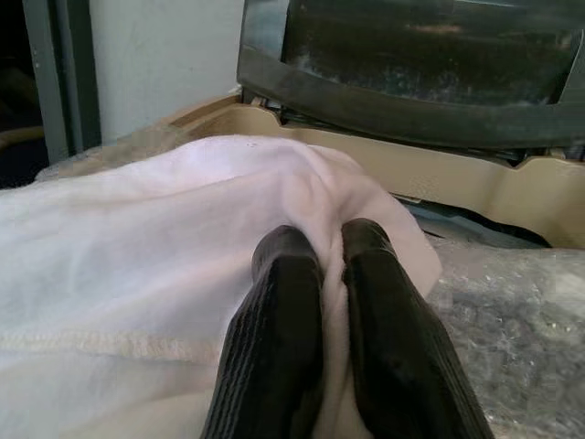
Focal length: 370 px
Question: Measure the straight-line distance from point 68,135 to point 569,369.
A. 523 mm B. 1336 mm C. 836 mm D. 327 mm
Answer: C.

Question: Measure the straight-line distance from point 194,370 to point 68,418.
A. 90 mm B. 27 mm C. 49 mm
Answer: B.

Question: Measure the straight-line distance from point 451,190 to point 118,255.
A. 871 mm B. 481 mm
Answer: B.

Question: depth check: point 451,190 vs point 68,135, which is farther
A. point 68,135 B. point 451,190
Answer: A.

Question: Distance of point 175,205 from the lens?
A. 157 mm B. 51 mm C. 74 mm D. 108 mm
Answer: D.

Question: How much distance separates the camera from point 118,255?
A. 210 mm B. 101 mm C. 48 mm
Answer: B.

Question: Give me the difference in range between point 569,369 and point 194,370, the first being farther.
A. 44 mm B. 27 mm C. 17 mm
Answer: A.

